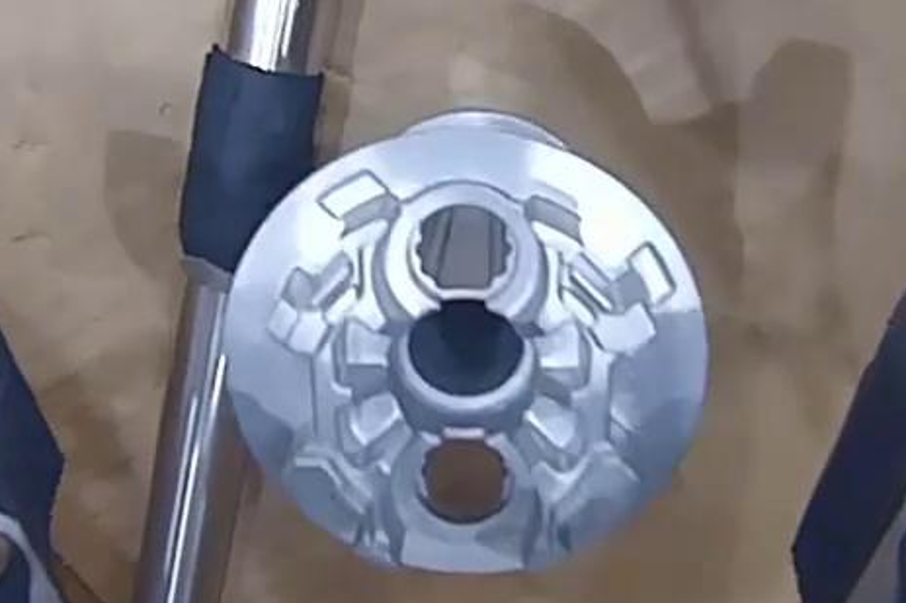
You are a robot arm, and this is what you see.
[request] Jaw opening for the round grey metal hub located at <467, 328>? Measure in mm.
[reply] Approx. 56 millimetres
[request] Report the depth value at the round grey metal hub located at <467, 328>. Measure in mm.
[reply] Approx. 115 millimetres
